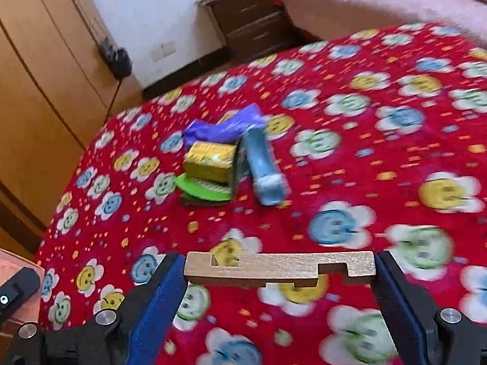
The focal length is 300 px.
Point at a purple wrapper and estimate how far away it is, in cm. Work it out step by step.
Pixel: (222, 129)
Edges: (183, 140), (264, 118)
Size in the image = √((264 - 183)² + (140 - 118)²) = 84 px
Physical size ≈ 7.5 cm
Depth = focal length · physical size / size in the image = 300 · 7.5 / 84 = 26.8 cm
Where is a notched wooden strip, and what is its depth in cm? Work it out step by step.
Pixel: (336, 263)
Edges: (280, 253), (280, 284)
Size in the image = 284 - 253 = 31 px
Physical size ≈ 1.2 cm
Depth = focal length · physical size / size in the image = 300 · 1.2 / 31 = 11.6 cm
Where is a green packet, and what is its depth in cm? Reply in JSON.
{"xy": [205, 192], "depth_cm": 22.6}
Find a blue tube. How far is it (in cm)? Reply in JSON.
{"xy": [264, 170], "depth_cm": 21.9}
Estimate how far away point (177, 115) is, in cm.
36.3
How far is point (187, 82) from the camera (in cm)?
195.7
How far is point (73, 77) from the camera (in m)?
0.903
